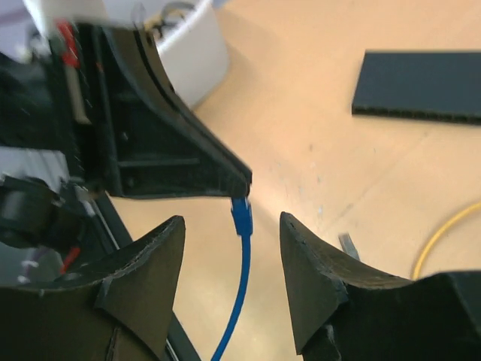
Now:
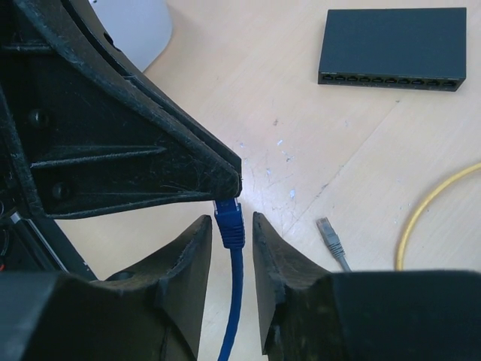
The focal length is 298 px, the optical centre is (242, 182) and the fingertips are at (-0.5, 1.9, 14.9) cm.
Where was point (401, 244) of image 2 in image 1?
[418, 264]
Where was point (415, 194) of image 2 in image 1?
[436, 220]
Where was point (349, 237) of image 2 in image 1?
[368, 253]
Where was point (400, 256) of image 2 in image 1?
[415, 275]
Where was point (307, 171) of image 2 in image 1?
[335, 191]
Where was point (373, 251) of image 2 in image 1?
[389, 268]
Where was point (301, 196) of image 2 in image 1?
[327, 213]
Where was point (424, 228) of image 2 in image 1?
[442, 252]
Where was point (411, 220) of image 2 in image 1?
[428, 244]
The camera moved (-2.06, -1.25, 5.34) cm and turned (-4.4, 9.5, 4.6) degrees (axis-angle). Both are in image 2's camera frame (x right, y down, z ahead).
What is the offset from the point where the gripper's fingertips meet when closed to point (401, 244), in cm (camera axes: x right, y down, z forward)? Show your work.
In image 1: (418, 264)
Lens distortion: small
With the camera's turn undone = (418, 264) rotated by (4.4, -9.5, -4.6) degrees = (359, 223)
Parallax in x = 359 - 401 = -42 px
Pixels from centre = 359 - 242 = 117 px
Depth = (focal length · move right - pixels from centre · move ahead) / parallax = (298 · (-2.06) - 117 · 5.34) / (-42) = (-613.88 - 624.78) / (-42) = -1238.66 / (-42) = 29.5 cm
Right of the camera ≈ 16.0 cm
Down from the camera ≈ 6.1 cm
From the fingertips = (right, down, depth) - fingertips = (16.0, 6.1, 29.5) - (-0.5, 1.9, 14.9) = (16.5, 4.2, 14.6) cm
Between the fingers? no
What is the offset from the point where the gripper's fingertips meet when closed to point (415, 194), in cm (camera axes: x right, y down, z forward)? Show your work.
In image 1: (436, 220)
Lens distortion: small
With the camera's turn undone = (436, 220) rotated by (4.4, -9.5, -4.6) degrees = (373, 182)
Parallax in x = 373 - 415 = -42 px
Pixels from centre = 373 - 242 = 131 px
Depth = (focal length · move right - pixels from centre · move ahead) / parallax = (298 · (-2.06) - 131 · 5.34) / (-42) = (-613.88 - 699.54) / (-42) = -1313.42 / (-42) = 31.3 cm
Right of the camera ≈ 18.5 cm
Down from the camera ≈ 1.2 cm
From the fingertips = (right, down, depth) - fingertips = (18.5, 1.2, 31.3) - (-0.5, 1.9, 14.9) = (19.0, -0.7, 16.4) cm
Between the fingers? no
